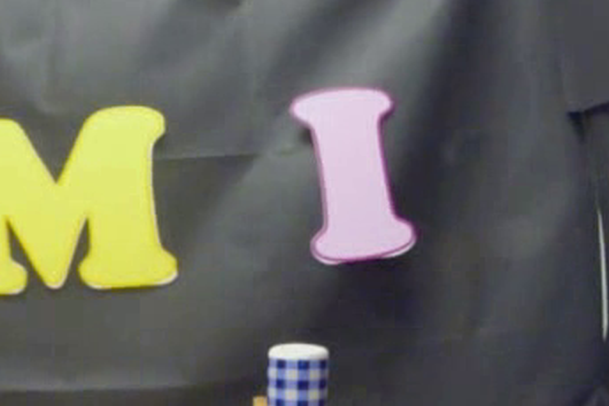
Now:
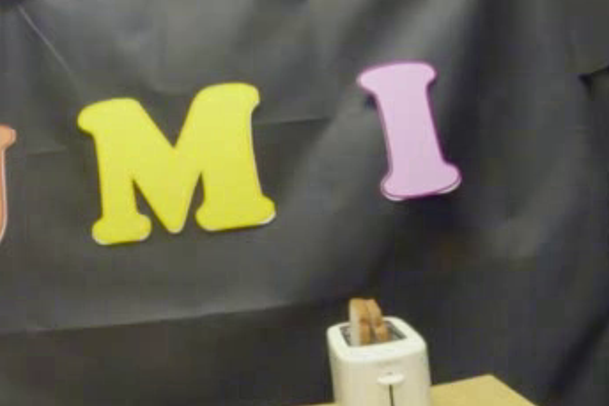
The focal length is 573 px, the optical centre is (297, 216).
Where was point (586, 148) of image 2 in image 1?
[570, 201]
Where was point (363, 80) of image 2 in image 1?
[299, 109]
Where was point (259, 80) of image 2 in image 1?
[167, 104]
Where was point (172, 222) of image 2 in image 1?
[51, 275]
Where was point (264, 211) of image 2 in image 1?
[164, 269]
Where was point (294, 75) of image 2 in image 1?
[213, 99]
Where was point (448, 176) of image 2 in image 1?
[399, 235]
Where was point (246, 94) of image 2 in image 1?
[150, 121]
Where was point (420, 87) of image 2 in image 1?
[370, 121]
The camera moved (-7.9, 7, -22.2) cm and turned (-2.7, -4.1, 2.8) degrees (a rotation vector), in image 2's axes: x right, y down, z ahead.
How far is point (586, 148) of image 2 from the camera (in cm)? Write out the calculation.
Match in image 1: (570, 201)
Lens distortion: too large to triangulate
Depth by eye ≈ 111.4 cm
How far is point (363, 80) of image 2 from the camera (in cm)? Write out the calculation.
Match in image 1: (299, 109)
Lens distortion: too large to triangulate
Depth by eye ≈ 110.8 cm
